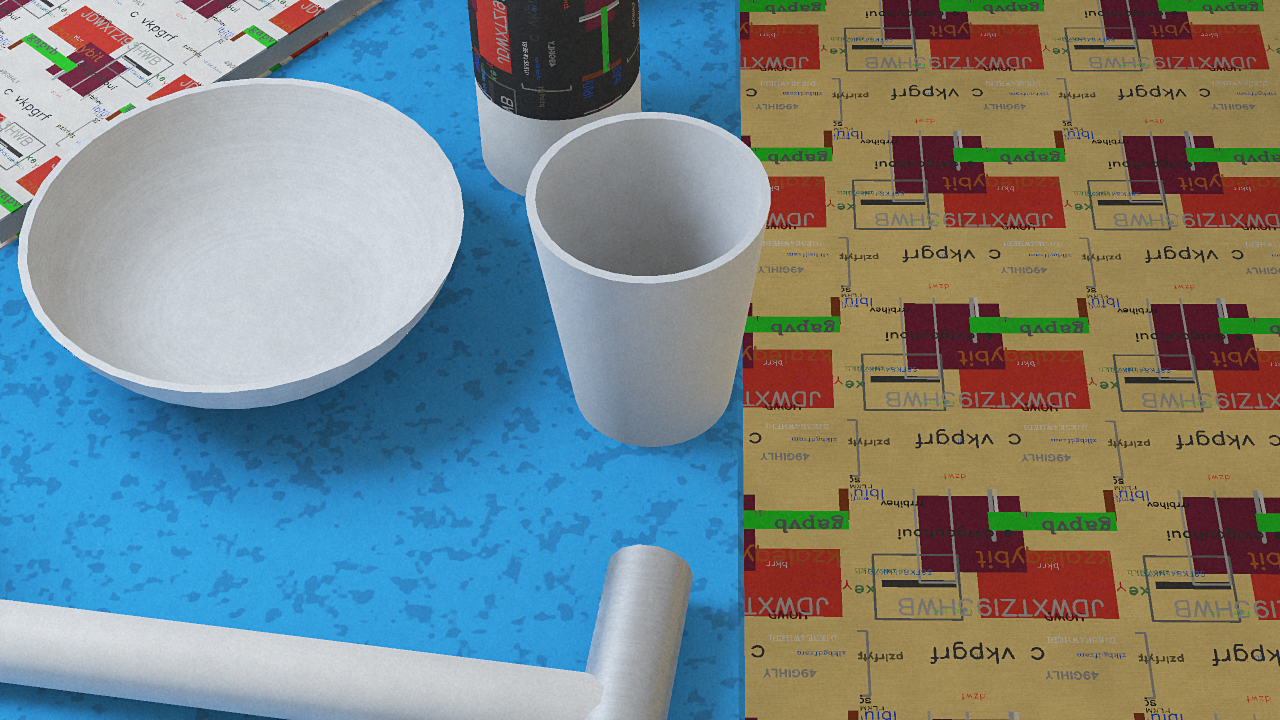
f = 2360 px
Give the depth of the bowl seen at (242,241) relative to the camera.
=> The bowl seen at (242,241) sits about 0.845m away.
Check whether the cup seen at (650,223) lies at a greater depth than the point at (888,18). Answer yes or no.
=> no
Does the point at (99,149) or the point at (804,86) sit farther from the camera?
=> Looks like the point at (804,86).
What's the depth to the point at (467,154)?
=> I'd estimate 0.879m.
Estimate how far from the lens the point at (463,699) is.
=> Estimated at 0.689m.
